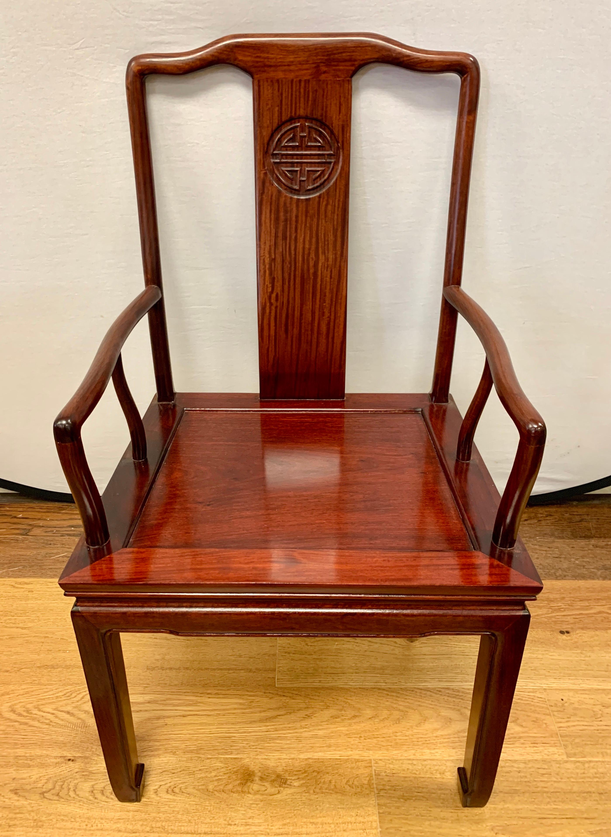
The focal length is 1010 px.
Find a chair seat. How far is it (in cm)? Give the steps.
Location: (300, 509)
Endpoints: (65, 576), (530, 579)
Apparent size = √((530 − 65)² + (579 − 576)²) = 465 px
Physical size ≈ 57.0 cm
Distance from the camera = focal length × physical size ÷ apparent size = 1010 × 57.0 ÷ 465 = 123.8 cm
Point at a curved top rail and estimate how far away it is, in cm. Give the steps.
Location: (303, 57)
Endpoints: (130, 62), (471, 57)
Apparent size = √((471 − 130)² + (62 − 57)²) = 341 px
Physical size ≈ 44.1 cm
Distance from the camera = focal length × physical size ÷ apparent size = 1010 × 44.1 ÷ 341 = 130.6 cm
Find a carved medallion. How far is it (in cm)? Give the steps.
Location: (303, 156)
Endpoints: (302, 197), (305, 116)
Apparent size = √((305 − 302)² + (197 − 116)²) = 81 px
Physical size ≈ 10.7 cm
Distance from the camera = focal length × physical size ÷ apparent size = 1010 × 10.7 ÷ 81 = 133.4 cm
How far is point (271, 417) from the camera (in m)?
1.42
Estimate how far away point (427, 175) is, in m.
1.43
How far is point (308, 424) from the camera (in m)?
1.40
